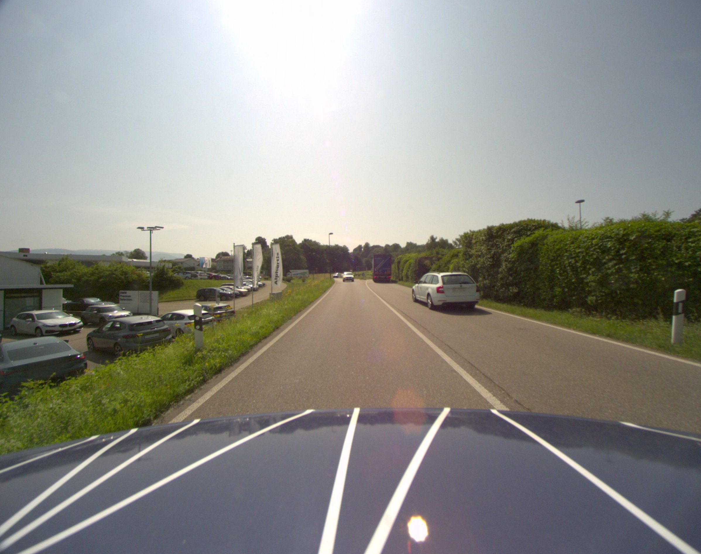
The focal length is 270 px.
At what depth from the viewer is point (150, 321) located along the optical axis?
38.8ft

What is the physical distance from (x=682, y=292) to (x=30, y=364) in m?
16.5

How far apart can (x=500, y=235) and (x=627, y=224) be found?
394cm

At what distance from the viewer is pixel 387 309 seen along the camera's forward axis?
11.6 metres

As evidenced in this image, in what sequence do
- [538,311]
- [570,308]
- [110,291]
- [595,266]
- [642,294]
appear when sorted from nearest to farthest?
[642,294]
[595,266]
[570,308]
[538,311]
[110,291]

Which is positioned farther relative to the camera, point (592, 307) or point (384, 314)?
point (384, 314)

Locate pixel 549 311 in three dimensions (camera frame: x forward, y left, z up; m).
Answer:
(8.77, -6.70, -1.15)

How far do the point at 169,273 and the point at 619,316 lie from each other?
4514 centimetres

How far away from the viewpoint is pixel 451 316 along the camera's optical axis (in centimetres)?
946

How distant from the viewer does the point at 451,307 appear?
8.69 meters

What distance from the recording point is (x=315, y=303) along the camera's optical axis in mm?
14753

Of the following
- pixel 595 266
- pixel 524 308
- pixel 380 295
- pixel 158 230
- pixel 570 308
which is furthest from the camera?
pixel 158 230

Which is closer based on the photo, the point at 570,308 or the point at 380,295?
the point at 570,308

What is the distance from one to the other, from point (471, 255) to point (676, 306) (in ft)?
27.6

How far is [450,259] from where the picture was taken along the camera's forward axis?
1888cm

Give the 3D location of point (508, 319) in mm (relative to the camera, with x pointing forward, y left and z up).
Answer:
(8544, -5158, -1363)

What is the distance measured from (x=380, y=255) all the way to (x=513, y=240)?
27093 millimetres

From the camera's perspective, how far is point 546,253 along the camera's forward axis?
8.81m

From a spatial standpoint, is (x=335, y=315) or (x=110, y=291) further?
(x=110, y=291)

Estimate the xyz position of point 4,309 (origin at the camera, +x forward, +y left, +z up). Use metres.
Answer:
(18.10, 22.63, -2.12)

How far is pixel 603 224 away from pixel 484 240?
179 inches

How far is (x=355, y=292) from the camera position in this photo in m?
20.7

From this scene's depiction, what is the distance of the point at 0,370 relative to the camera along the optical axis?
7.60 m
